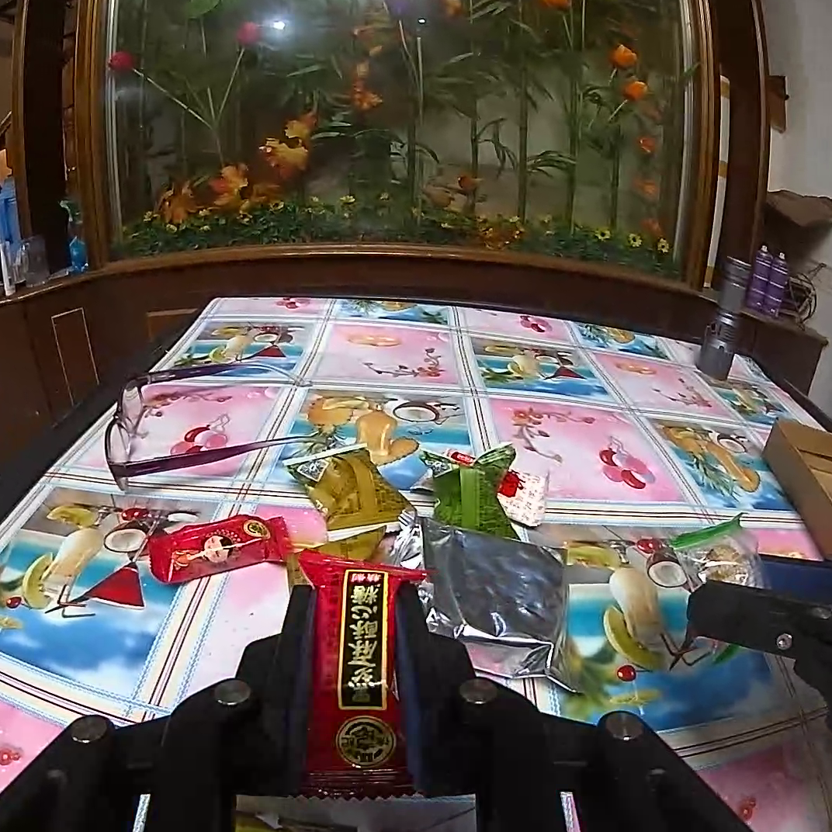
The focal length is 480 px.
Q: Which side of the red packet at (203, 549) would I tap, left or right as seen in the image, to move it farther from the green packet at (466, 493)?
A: right
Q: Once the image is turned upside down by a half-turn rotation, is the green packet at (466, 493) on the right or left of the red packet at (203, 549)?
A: left
